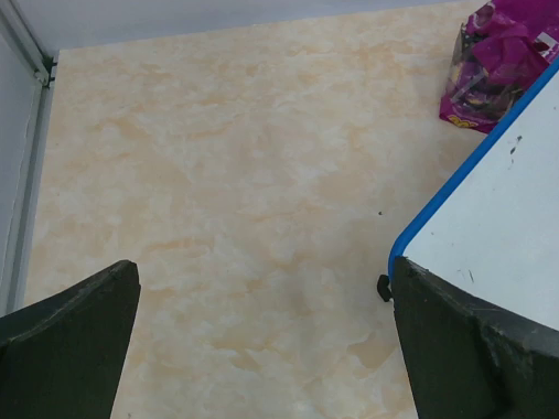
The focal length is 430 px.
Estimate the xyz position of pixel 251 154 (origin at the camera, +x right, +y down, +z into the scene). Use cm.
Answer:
(-3.2, -6.3, 49.5)

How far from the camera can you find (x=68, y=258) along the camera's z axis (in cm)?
43.2

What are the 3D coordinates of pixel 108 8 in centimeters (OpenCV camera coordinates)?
(-23.3, -27.4, 57.4)

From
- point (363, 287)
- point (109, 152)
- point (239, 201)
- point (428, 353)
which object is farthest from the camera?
point (109, 152)

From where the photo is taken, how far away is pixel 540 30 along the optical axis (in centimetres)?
45.8

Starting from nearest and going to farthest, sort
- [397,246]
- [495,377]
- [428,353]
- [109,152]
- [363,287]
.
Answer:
[495,377], [428,353], [397,246], [363,287], [109,152]

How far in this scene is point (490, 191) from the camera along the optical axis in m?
0.284

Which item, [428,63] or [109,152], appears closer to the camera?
[109,152]

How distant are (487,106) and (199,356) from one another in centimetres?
40.2

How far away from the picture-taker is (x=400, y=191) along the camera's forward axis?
0.469 m

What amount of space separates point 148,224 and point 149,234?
0.012 metres

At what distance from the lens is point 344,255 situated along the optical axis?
43.3 centimetres

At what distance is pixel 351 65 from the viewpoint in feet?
1.851

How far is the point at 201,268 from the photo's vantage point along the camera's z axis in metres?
0.426

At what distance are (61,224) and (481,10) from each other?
51.2cm

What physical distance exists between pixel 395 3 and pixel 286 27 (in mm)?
165

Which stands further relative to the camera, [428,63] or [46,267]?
[428,63]

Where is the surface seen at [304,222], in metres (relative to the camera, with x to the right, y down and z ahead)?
(0.026, 0.013, 0.452)

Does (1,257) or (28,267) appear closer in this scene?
(28,267)

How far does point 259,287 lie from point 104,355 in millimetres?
305

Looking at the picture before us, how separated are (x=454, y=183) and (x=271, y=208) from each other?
226mm

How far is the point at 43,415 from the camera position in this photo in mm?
84

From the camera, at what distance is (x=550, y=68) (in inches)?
12.31
